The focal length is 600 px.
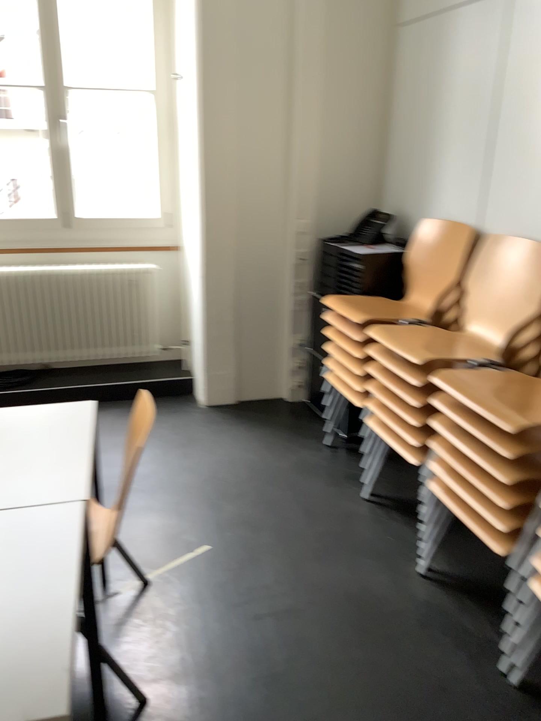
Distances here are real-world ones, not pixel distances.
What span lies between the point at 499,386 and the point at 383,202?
1927 millimetres

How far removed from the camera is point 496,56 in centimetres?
245

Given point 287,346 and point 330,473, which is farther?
point 287,346

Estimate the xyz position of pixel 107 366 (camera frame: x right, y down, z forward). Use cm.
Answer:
(-104, 9, 385)

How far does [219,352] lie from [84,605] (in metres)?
2.11

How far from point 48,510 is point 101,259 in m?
2.59

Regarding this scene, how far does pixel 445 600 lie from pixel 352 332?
1.11 m

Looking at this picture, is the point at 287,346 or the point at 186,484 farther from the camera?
the point at 287,346

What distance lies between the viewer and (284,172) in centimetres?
335

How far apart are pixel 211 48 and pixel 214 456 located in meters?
2.12

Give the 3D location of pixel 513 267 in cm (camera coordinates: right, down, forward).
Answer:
(94, -33, 232)

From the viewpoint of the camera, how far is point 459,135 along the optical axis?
2.78 meters

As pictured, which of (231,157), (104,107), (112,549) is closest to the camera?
(112,549)

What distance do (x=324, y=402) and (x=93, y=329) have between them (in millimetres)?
1612

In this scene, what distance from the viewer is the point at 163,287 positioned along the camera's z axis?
396cm

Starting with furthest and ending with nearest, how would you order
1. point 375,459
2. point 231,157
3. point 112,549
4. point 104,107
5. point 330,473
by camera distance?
point 104,107, point 231,157, point 330,473, point 375,459, point 112,549

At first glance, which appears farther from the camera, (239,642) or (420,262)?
(420,262)

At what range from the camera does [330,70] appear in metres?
3.28

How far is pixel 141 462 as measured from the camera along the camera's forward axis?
3041 millimetres

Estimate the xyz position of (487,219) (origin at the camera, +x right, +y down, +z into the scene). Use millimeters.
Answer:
(949, -579, 2611)

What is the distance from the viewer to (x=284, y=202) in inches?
134

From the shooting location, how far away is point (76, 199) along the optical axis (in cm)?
365

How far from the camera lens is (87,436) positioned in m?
1.76
